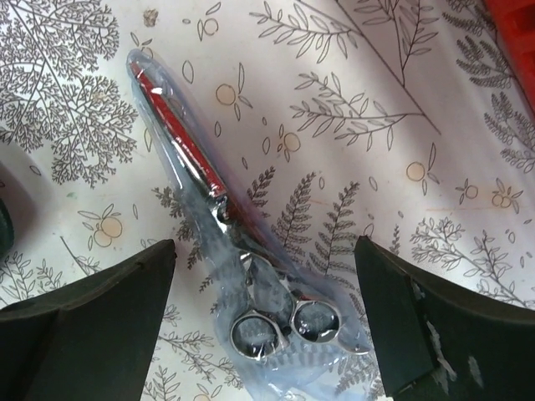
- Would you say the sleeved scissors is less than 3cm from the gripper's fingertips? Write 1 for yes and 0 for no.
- 0
